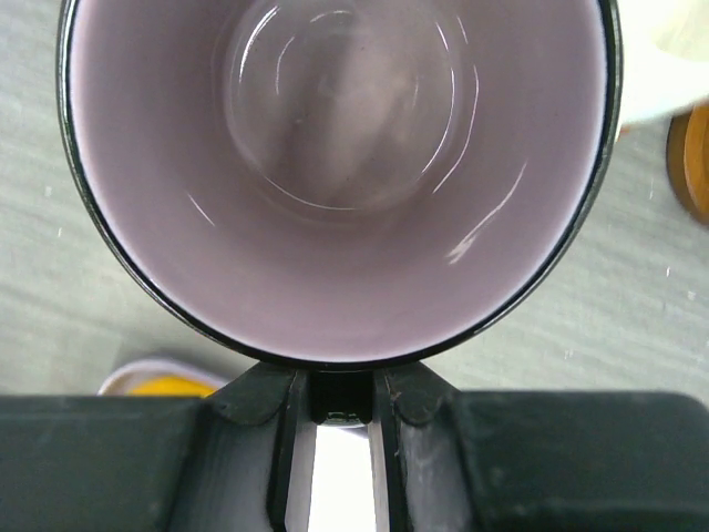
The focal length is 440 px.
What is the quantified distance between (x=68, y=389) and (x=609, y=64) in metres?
0.302

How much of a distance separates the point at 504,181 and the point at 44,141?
0.764 ft

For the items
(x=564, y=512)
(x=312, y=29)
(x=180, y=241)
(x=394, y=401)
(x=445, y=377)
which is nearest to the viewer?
(x=564, y=512)

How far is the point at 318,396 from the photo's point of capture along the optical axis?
0.103m

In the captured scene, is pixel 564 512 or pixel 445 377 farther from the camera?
pixel 445 377

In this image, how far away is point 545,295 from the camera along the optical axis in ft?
0.817

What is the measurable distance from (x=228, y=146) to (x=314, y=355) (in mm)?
76

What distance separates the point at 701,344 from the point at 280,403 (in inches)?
11.43

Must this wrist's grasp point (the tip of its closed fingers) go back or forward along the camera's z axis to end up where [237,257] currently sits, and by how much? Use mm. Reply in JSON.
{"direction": "back", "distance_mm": 37}

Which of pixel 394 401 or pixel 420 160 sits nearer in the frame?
pixel 394 401

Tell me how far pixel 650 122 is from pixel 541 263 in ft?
0.647

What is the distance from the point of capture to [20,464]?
0.100 feet

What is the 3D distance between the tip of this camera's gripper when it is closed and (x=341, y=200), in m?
0.042

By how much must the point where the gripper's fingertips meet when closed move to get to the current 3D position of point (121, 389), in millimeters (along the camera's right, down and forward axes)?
(-132, 52, 106)

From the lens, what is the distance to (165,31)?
102 millimetres

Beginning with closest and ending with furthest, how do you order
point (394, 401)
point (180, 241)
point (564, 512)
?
point (564, 512) < point (394, 401) < point (180, 241)

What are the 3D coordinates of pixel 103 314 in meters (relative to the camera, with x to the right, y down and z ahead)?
(-0.141, 0.025, 0.248)

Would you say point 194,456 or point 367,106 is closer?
point 194,456

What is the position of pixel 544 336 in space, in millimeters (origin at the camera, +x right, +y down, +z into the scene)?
(116, 38, 255)

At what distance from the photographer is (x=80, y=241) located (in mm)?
237

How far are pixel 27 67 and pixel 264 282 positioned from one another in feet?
0.669

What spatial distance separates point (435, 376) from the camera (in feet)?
0.299

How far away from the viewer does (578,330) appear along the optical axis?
10.03 inches

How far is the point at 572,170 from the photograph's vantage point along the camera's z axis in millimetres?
90

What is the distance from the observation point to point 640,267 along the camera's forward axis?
9.68 inches

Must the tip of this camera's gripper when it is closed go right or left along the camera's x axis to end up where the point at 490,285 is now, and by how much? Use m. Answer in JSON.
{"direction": "right", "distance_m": 0.033}

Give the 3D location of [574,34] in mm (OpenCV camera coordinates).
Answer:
(45, -47, 86)
